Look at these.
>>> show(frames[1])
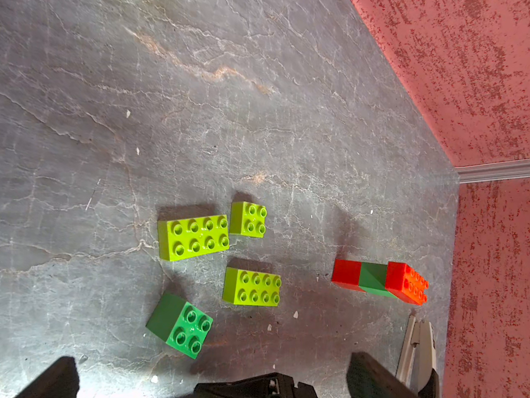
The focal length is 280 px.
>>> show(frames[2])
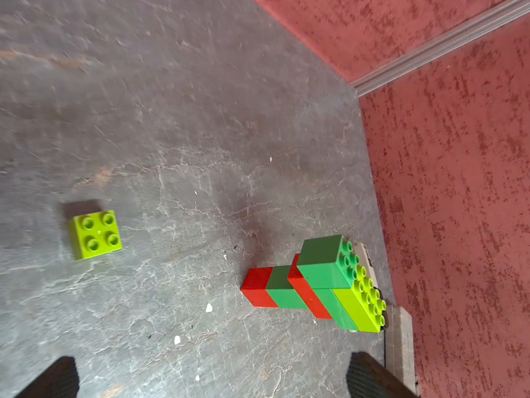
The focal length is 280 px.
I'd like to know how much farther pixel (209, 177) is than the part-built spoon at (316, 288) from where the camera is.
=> 6.0 centimeters
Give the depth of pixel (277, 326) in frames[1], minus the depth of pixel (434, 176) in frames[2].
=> -44.5 centimeters
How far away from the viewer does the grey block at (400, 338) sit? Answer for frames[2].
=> 63.3 centimeters
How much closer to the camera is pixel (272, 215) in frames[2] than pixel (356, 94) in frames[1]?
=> 8.0 centimeters
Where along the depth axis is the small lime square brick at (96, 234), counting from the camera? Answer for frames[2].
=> 19.7 centimeters
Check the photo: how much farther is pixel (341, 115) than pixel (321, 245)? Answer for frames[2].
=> 46.3 centimeters
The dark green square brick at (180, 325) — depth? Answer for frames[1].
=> 19.9 centimeters
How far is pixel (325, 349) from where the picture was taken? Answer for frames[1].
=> 40.1 centimeters
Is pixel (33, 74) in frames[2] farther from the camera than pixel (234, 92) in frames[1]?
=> Nope
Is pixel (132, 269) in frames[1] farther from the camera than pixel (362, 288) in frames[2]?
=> Nope
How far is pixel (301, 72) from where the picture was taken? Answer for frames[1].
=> 39.5 centimeters
